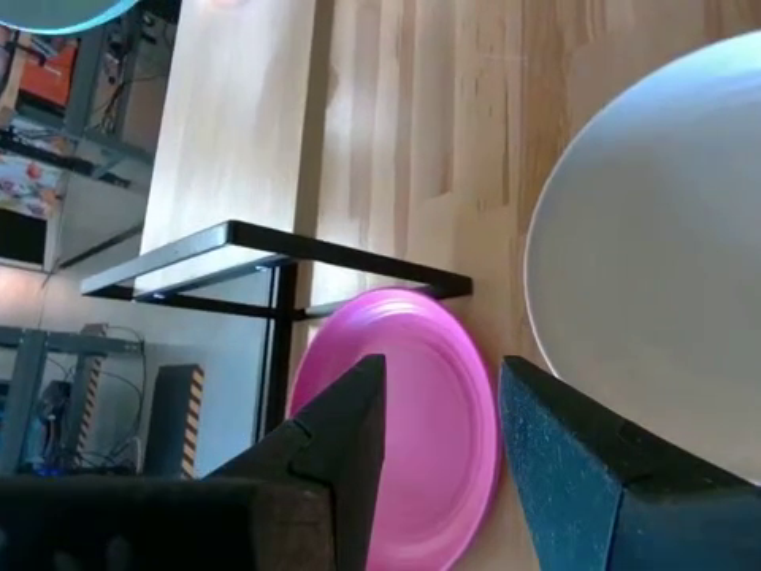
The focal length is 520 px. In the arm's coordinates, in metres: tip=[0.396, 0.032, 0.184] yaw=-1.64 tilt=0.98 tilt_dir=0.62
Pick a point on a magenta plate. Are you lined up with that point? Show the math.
Magenta plate: pixel (408, 398)
Going straight down, the gripper lands at: (700, 429)
Offset right in the image ≈ -0.186 m
Offset up in the image ≈ 0.033 m
Image right, in the arm's axes = (cos(yaw), sin(yaw)) = (cos(-1.64), sin(-1.64)) = (-0.069, -0.998)
Image up, in the arm's axes = (-sin(yaw), cos(yaw)) = (0.998, -0.069)
Move = offset right × image right + offset up × image up = -0.186 × (-0.069, -0.998) + 0.033 × (0.998, -0.069) = (0.046, 0.183) m
Target = tip + move = (0.396, 0.032) + (0.046, 0.183) = (0.442, 0.215) m
Length of the move = √(0.046² + 0.183²) = 0.189 m
Lined up (within 0.02 m)? 0.189 ≥ 0.02, so no
